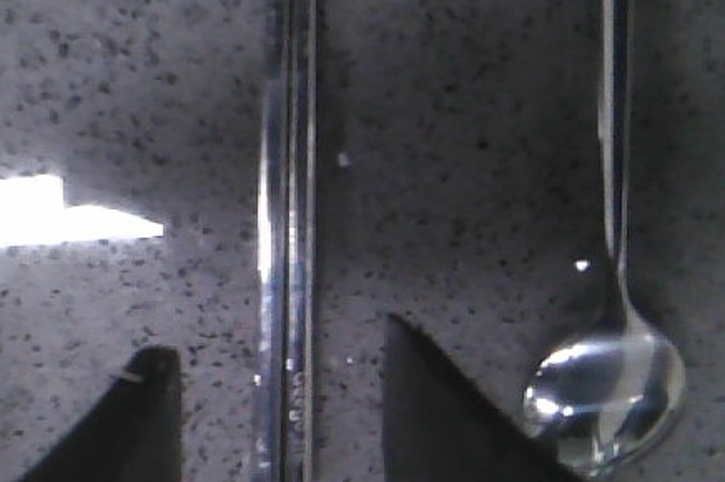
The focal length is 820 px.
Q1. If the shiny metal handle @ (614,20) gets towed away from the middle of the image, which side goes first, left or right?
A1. right

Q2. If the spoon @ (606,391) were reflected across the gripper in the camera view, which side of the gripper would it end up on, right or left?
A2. left

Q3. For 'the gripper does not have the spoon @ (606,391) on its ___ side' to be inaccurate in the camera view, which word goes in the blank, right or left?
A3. right

